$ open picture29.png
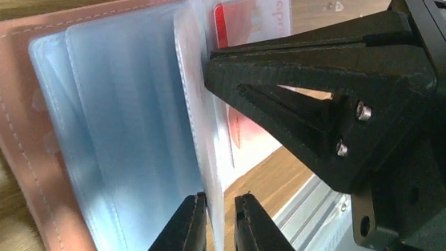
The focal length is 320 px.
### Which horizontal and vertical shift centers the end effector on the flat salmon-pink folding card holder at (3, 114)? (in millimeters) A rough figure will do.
Getting the TCP in line with the flat salmon-pink folding card holder at (3, 114) takes 60 millimetres left and 32 millimetres up.

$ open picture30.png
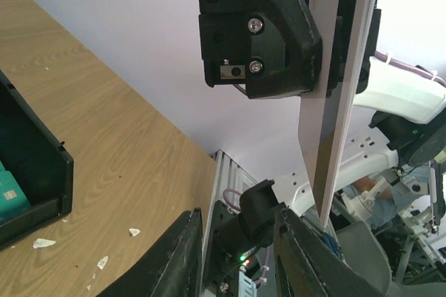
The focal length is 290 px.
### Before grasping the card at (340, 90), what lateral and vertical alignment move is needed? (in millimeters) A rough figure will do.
The gripper is lined up with the card at (340, 90) once it moves 26 millimetres right and 48 millimetres up.

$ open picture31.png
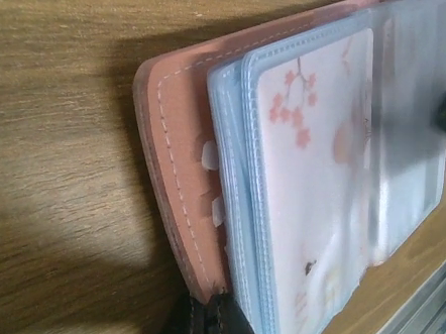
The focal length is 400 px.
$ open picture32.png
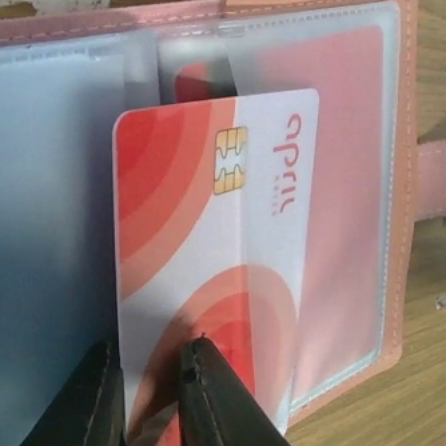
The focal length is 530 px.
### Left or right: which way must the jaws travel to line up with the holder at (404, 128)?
Relative to my fingers, the holder at (404, 128) is on my right.

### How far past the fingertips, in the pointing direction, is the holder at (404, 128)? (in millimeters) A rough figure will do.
The fingertips would come level with the holder at (404, 128) after a forward move of 53 millimetres.

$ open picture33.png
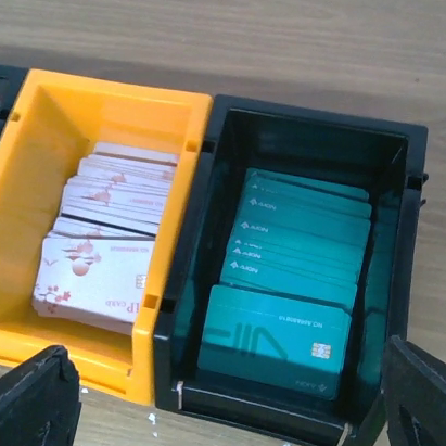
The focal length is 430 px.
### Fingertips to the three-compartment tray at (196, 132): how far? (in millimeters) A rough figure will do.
Distance from the fingertips to the three-compartment tray at (196, 132): 168 millimetres.

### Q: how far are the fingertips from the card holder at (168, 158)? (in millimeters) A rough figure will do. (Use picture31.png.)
The card holder at (168, 158) lies roughly 43 millimetres from the fingertips.

